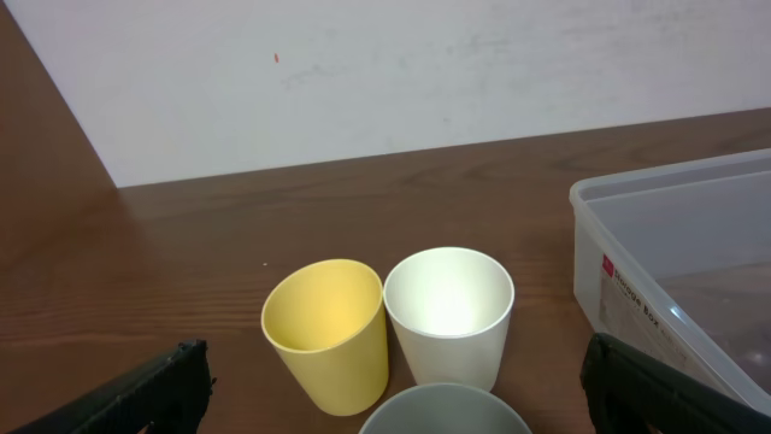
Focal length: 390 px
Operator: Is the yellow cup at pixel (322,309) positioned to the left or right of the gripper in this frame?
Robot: Left for the yellow cup at pixel (322,309).
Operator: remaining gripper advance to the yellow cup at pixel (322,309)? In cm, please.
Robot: 14.9 centimeters ahead.
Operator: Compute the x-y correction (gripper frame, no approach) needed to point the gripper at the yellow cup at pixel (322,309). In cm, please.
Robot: Shift 4.7 centimeters to the left and 10.7 centimeters down.
